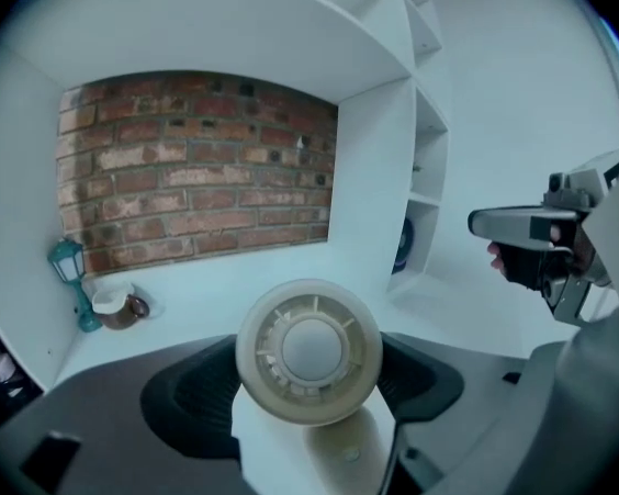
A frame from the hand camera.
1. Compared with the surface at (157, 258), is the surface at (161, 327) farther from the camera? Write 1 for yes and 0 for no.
0
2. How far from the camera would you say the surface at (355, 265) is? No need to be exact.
Along the camera's viewing axis, the surface at (355, 265) is 0.47 m out.
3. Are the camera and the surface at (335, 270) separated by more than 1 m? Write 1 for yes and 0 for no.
0
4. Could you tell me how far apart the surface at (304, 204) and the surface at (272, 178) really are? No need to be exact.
Measured in 3D, the distance from the surface at (304, 204) to the surface at (272, 178) is 0.14 m.
